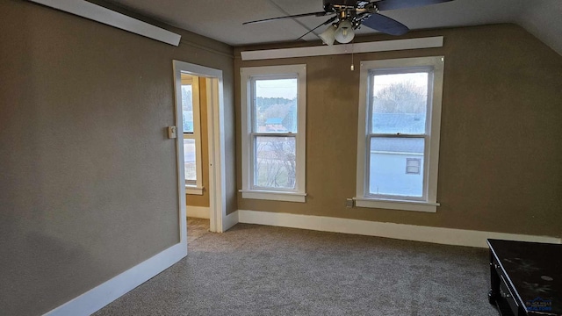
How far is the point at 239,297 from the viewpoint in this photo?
2756mm

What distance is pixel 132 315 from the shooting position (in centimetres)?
251

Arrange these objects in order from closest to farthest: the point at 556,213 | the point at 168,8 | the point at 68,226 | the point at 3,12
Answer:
the point at 3,12 < the point at 68,226 < the point at 168,8 < the point at 556,213

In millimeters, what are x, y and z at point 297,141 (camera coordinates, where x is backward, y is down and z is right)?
(-4320, -205, 205)

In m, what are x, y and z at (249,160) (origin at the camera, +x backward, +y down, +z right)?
(-4.57, 0.03, -0.42)

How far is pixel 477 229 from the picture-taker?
373 cm

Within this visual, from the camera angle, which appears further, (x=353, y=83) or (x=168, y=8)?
(x=353, y=83)

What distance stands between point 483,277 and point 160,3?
141 inches

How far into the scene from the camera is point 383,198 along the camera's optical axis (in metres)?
4.07

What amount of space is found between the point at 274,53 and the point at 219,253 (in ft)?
8.06

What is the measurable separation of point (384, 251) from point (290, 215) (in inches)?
51.5

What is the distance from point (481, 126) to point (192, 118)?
3.51 m

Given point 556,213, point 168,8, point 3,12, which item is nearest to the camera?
point 3,12

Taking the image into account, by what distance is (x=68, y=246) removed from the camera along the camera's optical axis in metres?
2.38

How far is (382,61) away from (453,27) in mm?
764

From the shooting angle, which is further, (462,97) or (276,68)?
(276,68)

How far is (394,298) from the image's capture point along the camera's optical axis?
8.95 ft

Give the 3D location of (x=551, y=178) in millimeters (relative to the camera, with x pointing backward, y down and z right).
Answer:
(-3439, 207, 2709)

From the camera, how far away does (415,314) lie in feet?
8.18

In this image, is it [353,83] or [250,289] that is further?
[353,83]

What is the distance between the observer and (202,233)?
4.26m

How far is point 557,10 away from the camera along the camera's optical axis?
2.51 m

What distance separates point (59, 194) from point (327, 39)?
7.02ft
